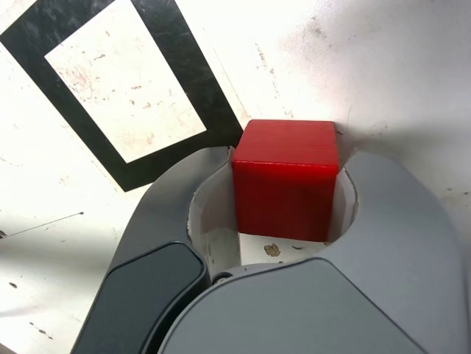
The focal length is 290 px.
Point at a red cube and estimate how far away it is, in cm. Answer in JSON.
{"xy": [285, 192], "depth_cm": 11.2}
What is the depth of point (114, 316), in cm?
6.0
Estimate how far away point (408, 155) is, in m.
0.135
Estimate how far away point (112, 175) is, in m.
0.189
